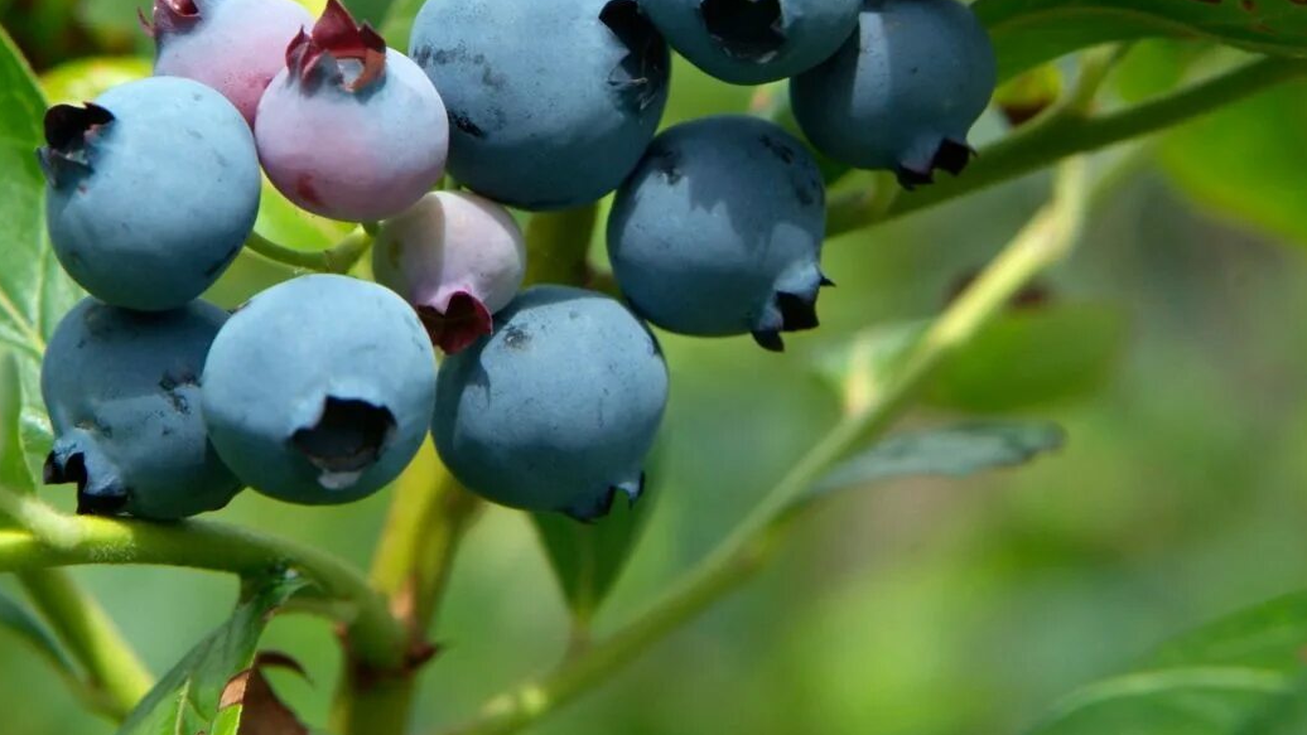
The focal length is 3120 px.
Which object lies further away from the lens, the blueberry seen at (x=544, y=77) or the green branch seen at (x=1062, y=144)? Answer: The green branch
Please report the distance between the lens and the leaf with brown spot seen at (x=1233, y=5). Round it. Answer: 0.19 m
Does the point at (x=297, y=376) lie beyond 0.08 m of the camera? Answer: Yes
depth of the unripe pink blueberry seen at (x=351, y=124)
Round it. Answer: 0.18 m
